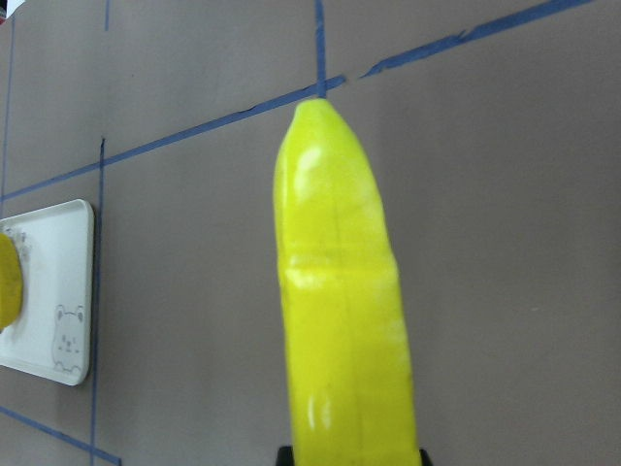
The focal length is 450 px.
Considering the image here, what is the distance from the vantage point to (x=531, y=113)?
0.980ft

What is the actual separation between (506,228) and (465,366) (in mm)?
100

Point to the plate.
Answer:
[54, 290]

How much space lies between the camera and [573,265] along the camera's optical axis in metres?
0.277

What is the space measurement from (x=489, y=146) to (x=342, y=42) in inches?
6.66

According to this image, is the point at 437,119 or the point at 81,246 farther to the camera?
the point at 81,246

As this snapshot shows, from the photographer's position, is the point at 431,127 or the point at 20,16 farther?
the point at 20,16

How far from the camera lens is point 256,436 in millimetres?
427

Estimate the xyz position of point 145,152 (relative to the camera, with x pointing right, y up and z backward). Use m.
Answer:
(-0.217, 0.102, -0.584)

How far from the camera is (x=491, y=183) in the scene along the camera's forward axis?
0.311 m

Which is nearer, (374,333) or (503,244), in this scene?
(374,333)

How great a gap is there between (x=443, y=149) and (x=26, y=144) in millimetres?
815

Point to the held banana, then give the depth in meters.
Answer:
(341, 311), 0.121 meters

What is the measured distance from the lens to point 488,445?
299mm

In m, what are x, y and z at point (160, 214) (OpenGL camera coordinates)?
(-0.186, 0.021, -0.551)

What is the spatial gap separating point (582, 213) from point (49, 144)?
0.804 metres

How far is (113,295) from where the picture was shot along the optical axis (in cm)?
60.6

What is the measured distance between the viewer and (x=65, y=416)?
0.663m

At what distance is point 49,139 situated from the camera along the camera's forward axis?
773mm
